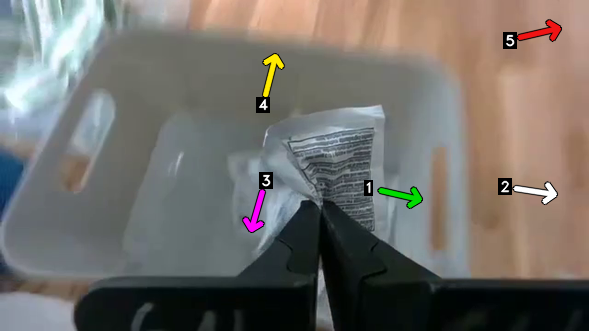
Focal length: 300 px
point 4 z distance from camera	18.6 cm.
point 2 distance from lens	21.2 cm.
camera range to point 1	17.1 cm.
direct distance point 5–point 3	32.3 cm.
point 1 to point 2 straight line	12.3 cm.
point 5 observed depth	26.8 cm.
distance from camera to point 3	18.9 cm.
